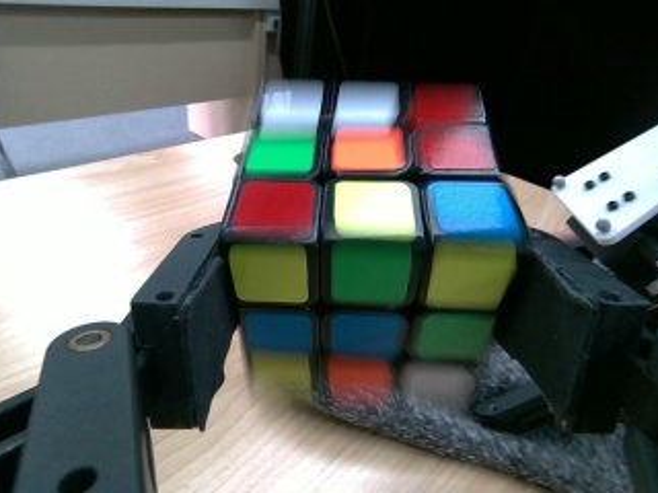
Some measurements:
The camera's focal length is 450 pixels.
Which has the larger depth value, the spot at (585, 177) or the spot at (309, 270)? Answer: The spot at (585, 177).
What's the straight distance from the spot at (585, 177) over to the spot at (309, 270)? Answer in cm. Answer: 19.9 centimetres.
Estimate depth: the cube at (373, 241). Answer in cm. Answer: 8.6 centimetres.
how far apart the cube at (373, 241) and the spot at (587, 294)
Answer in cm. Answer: 3.7 centimetres.
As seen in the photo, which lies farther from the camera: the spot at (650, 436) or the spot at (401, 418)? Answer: The spot at (401, 418).
